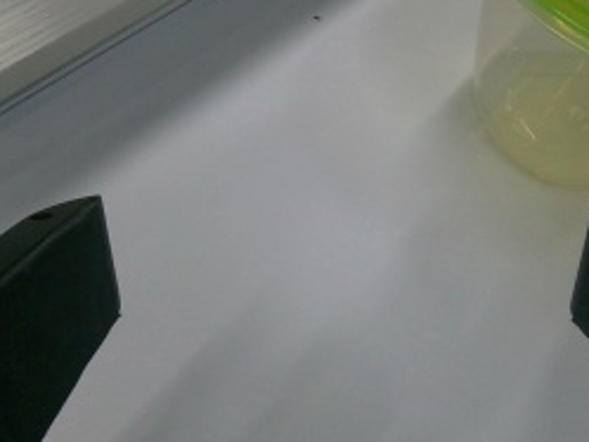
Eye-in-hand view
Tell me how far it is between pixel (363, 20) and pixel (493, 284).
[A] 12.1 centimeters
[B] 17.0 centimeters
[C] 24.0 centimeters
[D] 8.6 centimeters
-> A
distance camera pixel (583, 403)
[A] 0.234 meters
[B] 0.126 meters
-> B
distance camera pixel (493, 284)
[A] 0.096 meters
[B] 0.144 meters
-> B
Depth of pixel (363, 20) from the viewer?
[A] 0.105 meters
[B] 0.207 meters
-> B
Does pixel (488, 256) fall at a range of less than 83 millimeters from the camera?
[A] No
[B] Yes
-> A
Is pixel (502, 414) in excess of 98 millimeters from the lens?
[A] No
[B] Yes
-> B
